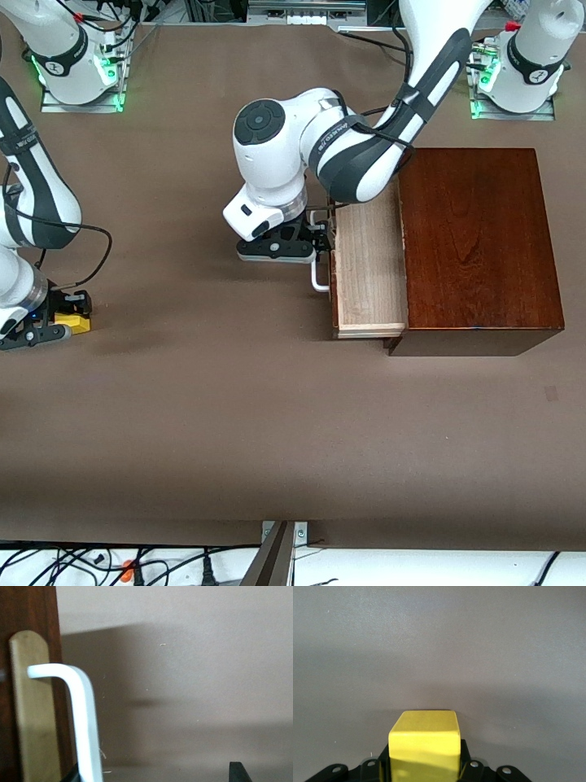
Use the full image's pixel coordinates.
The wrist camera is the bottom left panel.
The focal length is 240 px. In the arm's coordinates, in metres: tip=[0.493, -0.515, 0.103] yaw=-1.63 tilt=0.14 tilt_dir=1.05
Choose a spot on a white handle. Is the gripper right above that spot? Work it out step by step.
White handle: at (81, 730)
Spot straight below the gripper: (178, 729)
Gap right in the image ≈ -0.036 m
Gap up in the image ≈ 0.035 m
Image right, in the arm's axes = (cos(yaw), sin(yaw)) = (cos(-1.63), sin(-1.63)) = (-0.059, -0.998)
Image up, in the arm's axes = (-sin(yaw), cos(yaw)) = (0.998, -0.059)
Move = gap right * image right + gap up * image up = -0.036 * (-0.059, -0.998) + 0.035 * (0.998, -0.059) = (0.037, 0.034) m
Goal = tip + move = (0.493, -0.515) + (0.037, 0.034) = (0.530, -0.481) m
Length of the move = sqrt(0.037^2 + 0.034^2) = 0.050 m
Lined up (within 0.02 m)? 0.050 >= 0.02, so no
